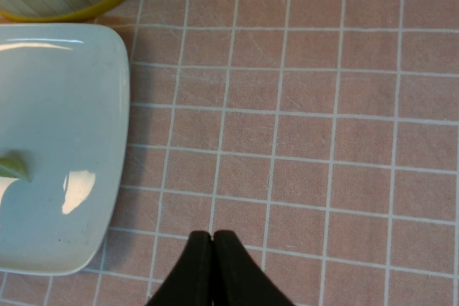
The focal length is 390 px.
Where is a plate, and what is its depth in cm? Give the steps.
Location: (44, 84)
Edge pixels: (23, 24), (23, 273)
Size in pixels = 273 - 24 = 249 px
Actual size ≈ 24.2 cm
Depth = focal length · actual size / size in pixels = 390 · 24.2 / 249 = 37.9 cm
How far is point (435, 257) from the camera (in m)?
0.296
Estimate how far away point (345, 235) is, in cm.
31.2
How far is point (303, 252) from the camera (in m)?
0.316
